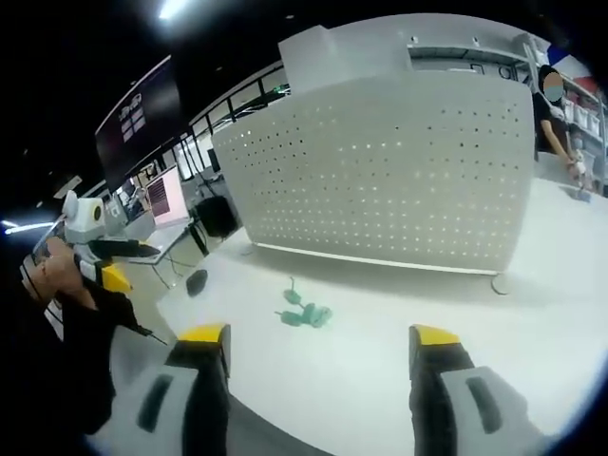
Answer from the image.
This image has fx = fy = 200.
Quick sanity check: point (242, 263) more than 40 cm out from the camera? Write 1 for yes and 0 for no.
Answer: 1
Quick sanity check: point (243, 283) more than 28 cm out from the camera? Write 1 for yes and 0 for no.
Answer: 1
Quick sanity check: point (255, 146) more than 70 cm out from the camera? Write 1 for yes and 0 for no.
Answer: 0
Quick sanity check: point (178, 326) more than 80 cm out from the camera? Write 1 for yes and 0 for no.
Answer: 0
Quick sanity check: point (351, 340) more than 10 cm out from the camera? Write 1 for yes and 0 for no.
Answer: 1
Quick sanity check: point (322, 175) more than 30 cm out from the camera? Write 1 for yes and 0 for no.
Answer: 1
